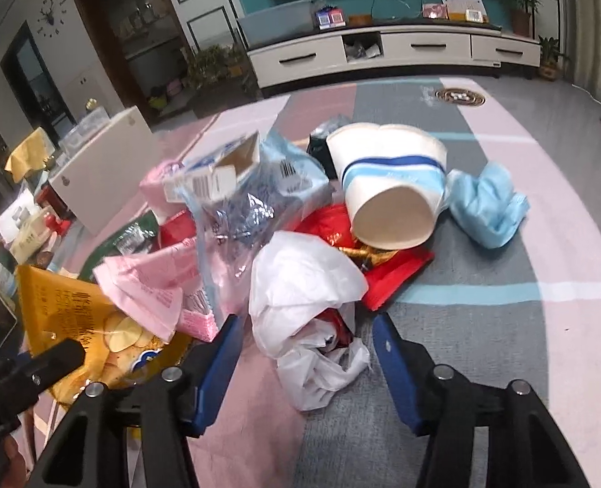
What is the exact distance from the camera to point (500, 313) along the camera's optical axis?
0.15 m

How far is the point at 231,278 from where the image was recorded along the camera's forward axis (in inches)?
6.06

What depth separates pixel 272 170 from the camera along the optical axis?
172 mm

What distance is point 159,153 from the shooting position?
16.56 inches

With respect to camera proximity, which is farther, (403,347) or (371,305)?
(371,305)

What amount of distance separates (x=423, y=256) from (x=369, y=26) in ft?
5.85

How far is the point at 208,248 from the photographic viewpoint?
0.492 feet

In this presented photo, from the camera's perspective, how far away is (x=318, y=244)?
0.14m

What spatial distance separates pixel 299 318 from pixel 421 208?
3.43 inches

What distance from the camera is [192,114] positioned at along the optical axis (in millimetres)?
2203

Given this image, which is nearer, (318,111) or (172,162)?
(172,162)

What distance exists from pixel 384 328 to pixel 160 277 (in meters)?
0.13

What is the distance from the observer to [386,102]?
37.4 centimetres

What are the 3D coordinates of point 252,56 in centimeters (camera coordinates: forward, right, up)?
(152.4, -32.2, 123.5)

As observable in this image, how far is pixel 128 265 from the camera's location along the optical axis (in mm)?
142

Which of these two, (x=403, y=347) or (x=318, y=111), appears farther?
(x=318, y=111)

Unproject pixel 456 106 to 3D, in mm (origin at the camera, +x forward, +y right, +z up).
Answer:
(328, 227, 203)

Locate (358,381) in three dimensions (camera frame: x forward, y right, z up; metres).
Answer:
(0.149, 0.034, -0.082)

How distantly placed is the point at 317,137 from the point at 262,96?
1823mm

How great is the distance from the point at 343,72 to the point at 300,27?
428mm

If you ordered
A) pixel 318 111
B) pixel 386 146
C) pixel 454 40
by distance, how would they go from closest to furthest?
pixel 386 146 → pixel 318 111 → pixel 454 40

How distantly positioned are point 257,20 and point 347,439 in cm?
204.3

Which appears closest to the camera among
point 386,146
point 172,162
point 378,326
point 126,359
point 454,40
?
point 378,326
